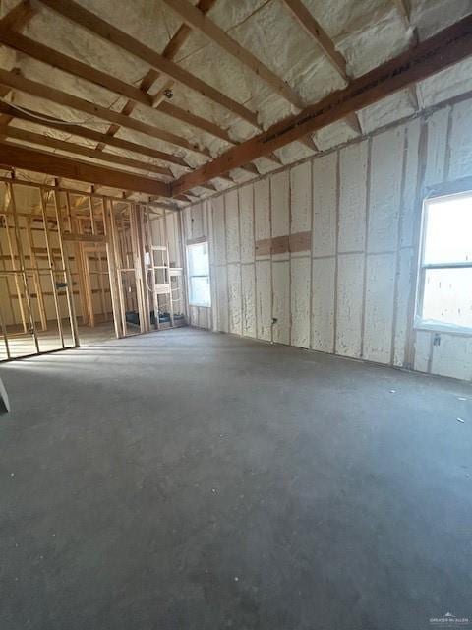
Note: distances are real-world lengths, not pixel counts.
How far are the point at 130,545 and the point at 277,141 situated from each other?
14.5 ft

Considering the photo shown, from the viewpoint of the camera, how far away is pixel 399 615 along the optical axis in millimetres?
984

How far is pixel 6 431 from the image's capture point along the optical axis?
90.1 inches

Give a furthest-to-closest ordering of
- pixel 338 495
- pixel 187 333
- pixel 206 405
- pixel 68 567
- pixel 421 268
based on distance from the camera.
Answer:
pixel 187 333 > pixel 421 268 > pixel 206 405 > pixel 338 495 > pixel 68 567

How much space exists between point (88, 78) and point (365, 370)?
14.8 feet

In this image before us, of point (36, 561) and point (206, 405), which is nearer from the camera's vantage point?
point (36, 561)

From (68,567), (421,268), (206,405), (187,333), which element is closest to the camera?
(68,567)

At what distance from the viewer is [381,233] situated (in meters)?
3.45

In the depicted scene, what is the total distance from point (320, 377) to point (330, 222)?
227cm

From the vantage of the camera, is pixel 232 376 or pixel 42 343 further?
pixel 42 343

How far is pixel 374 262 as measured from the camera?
3551 mm

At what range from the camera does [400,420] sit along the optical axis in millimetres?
2293

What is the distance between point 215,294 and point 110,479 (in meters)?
4.66

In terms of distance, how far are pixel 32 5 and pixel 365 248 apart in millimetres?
4011

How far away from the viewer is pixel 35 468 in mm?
1817

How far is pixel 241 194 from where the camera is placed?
5.12m

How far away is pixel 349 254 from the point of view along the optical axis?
3779mm

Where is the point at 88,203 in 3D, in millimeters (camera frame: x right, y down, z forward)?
(-4108, -3098, 7301)

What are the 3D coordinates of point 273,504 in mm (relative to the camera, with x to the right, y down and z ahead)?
(212, 1061, 1474)

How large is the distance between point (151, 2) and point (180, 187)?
11.2 feet

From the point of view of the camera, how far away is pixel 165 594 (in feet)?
3.48

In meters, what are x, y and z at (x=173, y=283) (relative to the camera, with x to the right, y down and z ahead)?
(-1.67, -0.83, 7.02)
